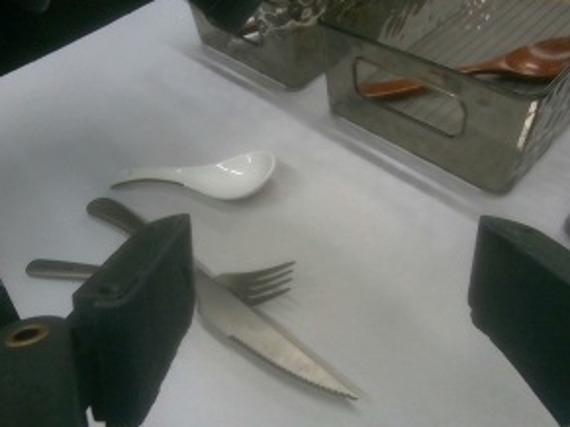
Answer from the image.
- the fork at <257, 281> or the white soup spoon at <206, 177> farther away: white soup spoon
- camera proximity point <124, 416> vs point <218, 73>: point <124, 416>
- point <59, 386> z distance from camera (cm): 5.4
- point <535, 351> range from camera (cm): 7.7
